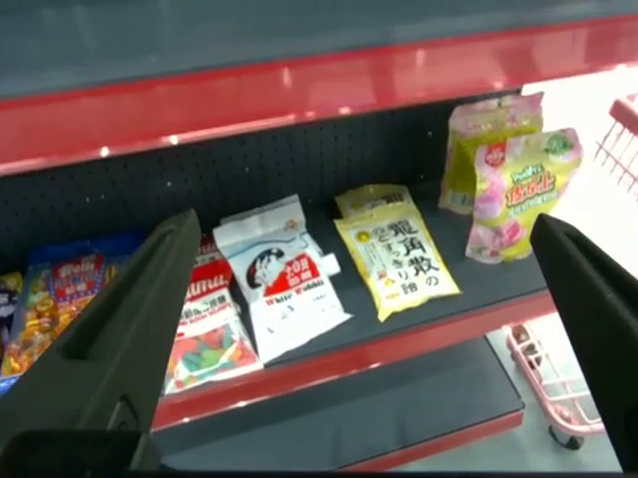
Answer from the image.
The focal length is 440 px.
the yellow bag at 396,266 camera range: 0.652 meters
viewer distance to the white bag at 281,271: 0.630 meters
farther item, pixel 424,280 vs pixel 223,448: pixel 223,448
